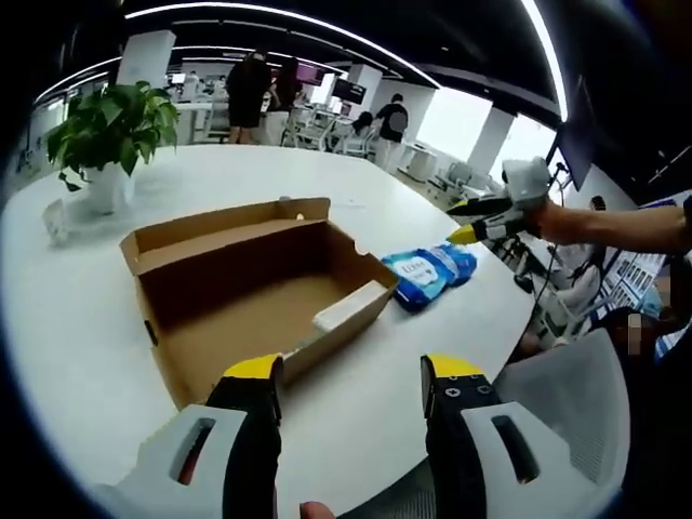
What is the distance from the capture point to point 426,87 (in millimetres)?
4645

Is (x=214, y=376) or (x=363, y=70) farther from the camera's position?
(x=363, y=70)

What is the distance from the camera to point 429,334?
356 millimetres

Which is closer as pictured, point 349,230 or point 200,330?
point 200,330

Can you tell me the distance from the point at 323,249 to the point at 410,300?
0.540 ft

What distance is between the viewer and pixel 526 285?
2.082ft

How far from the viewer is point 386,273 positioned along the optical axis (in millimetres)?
312

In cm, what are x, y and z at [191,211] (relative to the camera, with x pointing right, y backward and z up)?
(-35.3, -39.7, 10.1)

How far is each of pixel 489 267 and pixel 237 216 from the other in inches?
28.53

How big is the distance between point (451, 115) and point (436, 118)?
423 millimetres

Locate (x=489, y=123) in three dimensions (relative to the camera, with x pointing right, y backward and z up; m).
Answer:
(3.057, -3.858, 3.043)

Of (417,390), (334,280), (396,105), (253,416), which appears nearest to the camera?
(253,416)

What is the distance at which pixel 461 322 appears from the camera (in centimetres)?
40.4

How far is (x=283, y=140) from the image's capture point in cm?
264.8

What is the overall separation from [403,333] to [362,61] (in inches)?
279.48

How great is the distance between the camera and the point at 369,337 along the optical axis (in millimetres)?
317

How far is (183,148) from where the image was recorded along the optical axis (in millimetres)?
672

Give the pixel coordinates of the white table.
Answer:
(87, 357)
